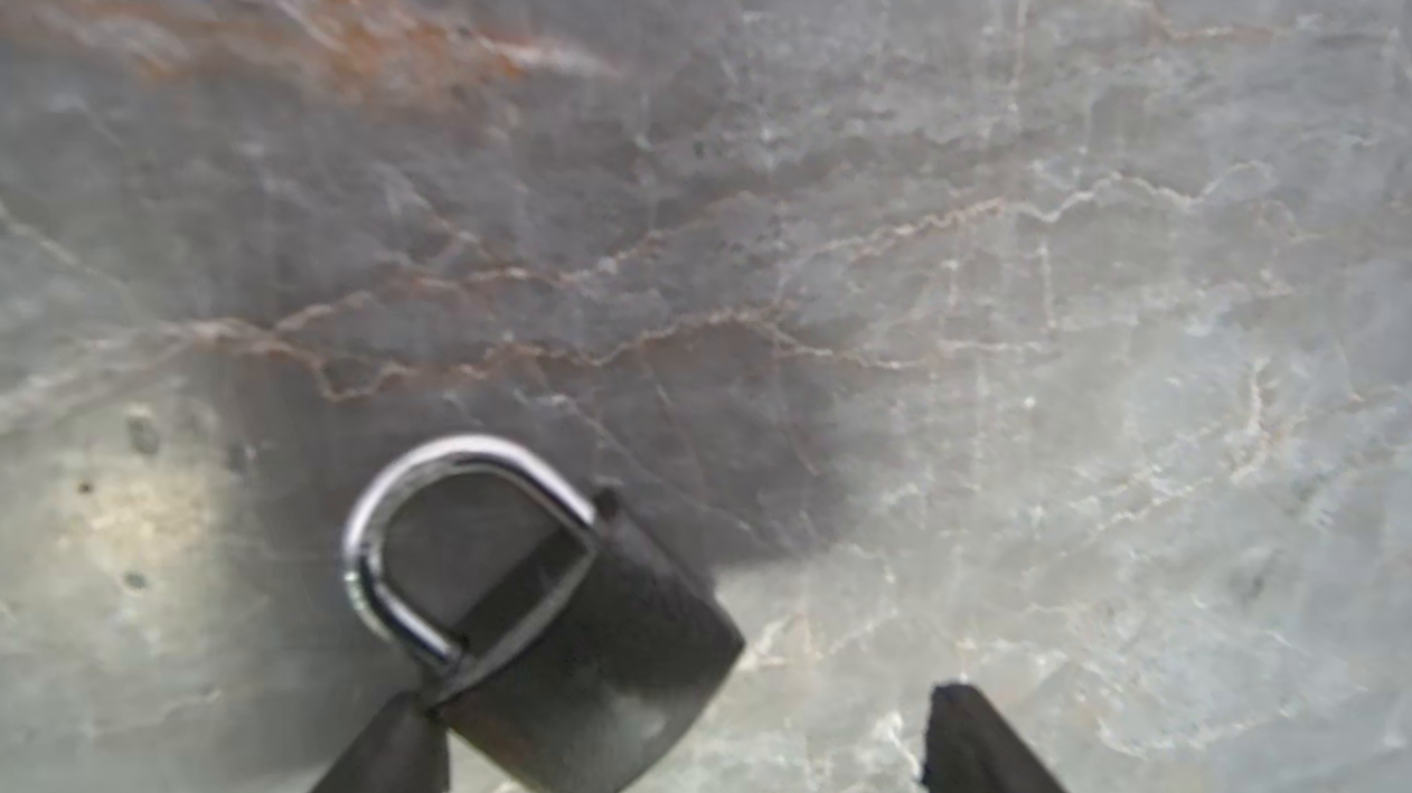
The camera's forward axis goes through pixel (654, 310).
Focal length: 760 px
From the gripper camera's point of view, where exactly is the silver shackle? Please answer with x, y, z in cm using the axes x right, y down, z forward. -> (-2.6, 1.7, 9.2)
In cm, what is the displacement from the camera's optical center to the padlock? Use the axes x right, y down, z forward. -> (-1.0, 3.9, 9.0)
